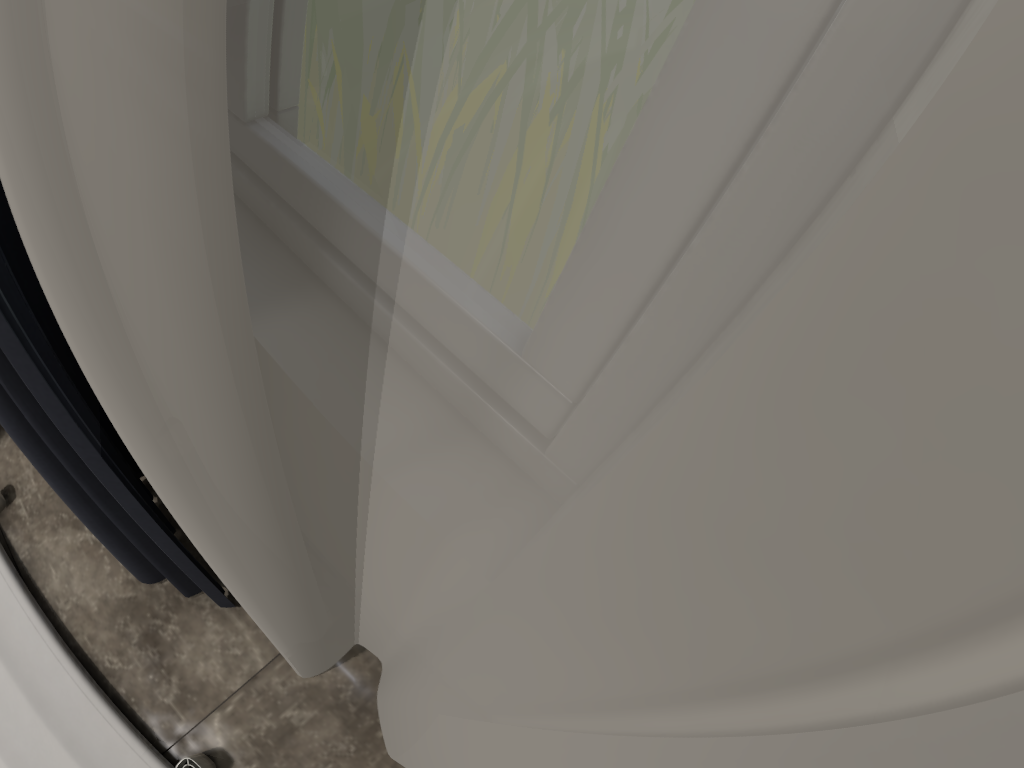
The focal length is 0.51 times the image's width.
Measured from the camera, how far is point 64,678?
45.8cm

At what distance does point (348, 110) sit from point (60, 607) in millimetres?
998

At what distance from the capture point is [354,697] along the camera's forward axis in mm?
628

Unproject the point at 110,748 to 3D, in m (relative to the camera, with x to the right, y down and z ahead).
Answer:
(-0.538, 0.489, 0.435)

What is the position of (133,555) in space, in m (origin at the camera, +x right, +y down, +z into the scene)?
(-0.485, 0.220, 0.527)

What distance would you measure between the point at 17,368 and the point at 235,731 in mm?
597

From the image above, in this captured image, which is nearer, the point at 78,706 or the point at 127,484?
the point at 127,484

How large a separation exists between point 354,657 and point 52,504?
0.563 metres

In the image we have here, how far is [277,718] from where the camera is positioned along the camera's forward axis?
0.576 m

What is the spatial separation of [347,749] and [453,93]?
4.112ft

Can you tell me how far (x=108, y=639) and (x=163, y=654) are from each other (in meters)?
0.095

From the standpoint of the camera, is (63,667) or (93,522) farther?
(63,667)

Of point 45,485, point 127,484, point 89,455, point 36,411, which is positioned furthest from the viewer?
point 45,485

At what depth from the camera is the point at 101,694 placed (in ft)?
1.557

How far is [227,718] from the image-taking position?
55.1 centimetres

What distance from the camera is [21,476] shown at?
60.9 cm

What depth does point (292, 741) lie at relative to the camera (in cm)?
56.3

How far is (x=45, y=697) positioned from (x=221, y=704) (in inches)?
10.96

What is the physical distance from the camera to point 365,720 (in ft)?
2.010

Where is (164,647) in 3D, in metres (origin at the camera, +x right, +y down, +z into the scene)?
(-0.499, 0.379, 0.574)

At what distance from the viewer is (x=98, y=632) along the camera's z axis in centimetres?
54.4

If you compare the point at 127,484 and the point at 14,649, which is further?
the point at 14,649

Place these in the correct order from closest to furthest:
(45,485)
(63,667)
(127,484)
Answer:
(127,484), (63,667), (45,485)
